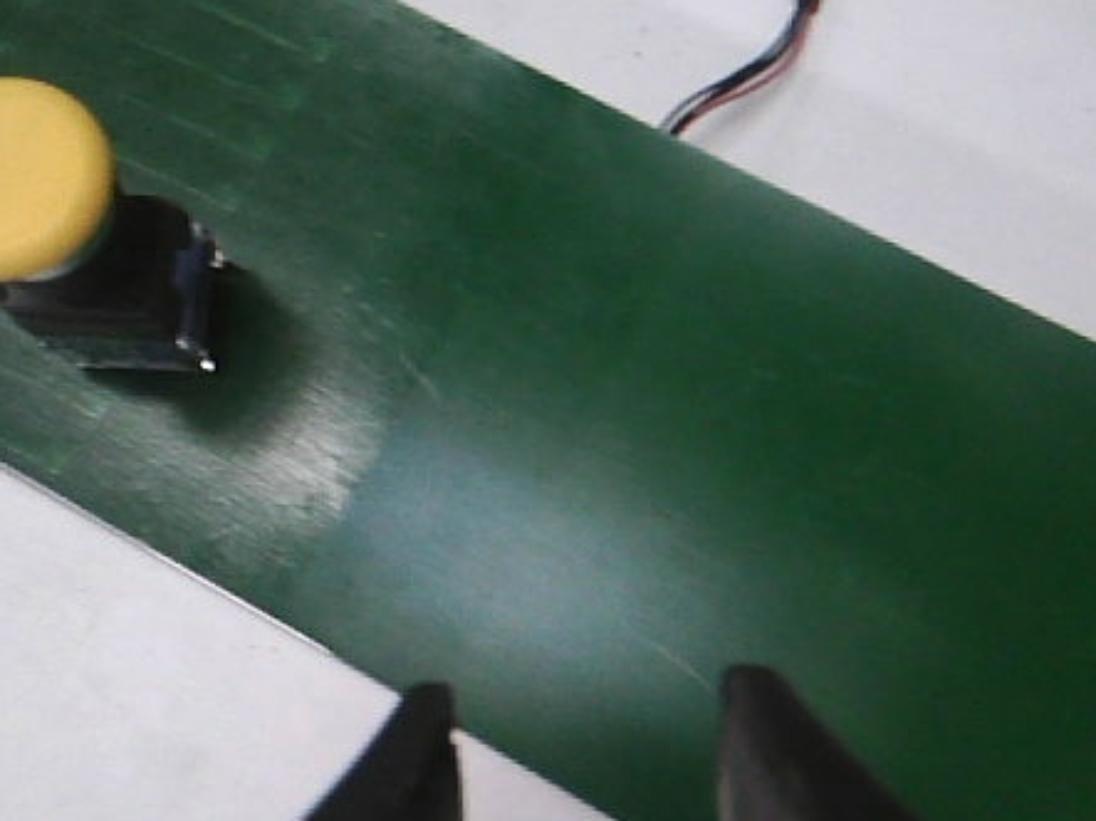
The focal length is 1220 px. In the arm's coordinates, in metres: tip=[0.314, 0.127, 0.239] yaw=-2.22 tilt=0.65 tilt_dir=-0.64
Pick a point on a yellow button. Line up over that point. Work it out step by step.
Yellow button: pixel (6, 159)
Spot straight below the gripper: (620, 794)
Error right in the image ~ -0.103 m
Error up in the image ~ 0.108 m
Image right, in the arm's axes = (cos(yaw), sin(yaw)) = (cos(-2.22), sin(-2.22)) = (-0.605, -0.797)
Image up, in the arm's axes = (-sin(yaw), cos(yaw)) = (0.797, -0.605)
Move = error right * image right + error up * image up = -0.103 * (-0.605, -0.797) + 0.108 * (0.797, -0.605) = (0.148, 0.017) m
Goal = tip + move = (0.314, 0.127) + (0.148, 0.017) = (0.462, 0.144) m
Length of the move = sqrt(0.148**2 + 0.017**2) = 0.149 m
Lined up to begin with (within 0.02 m)? 0.149 >= 0.02, so no
